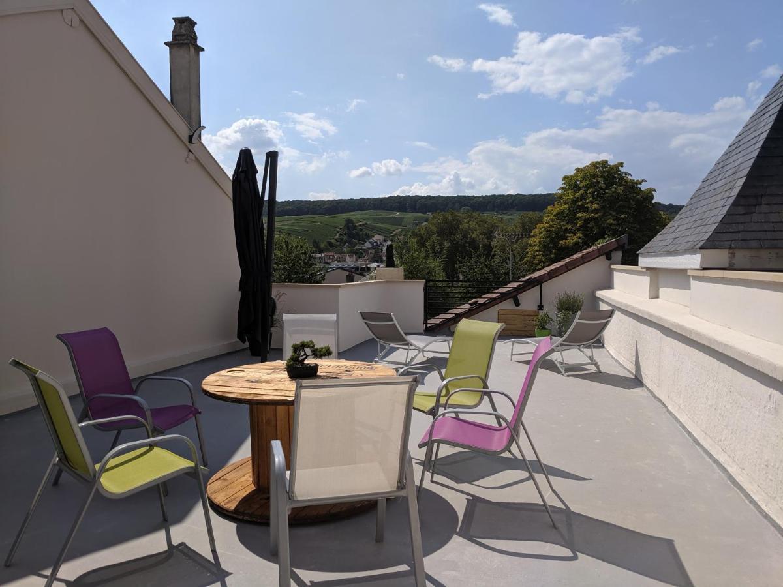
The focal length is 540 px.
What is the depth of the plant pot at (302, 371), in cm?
319.3
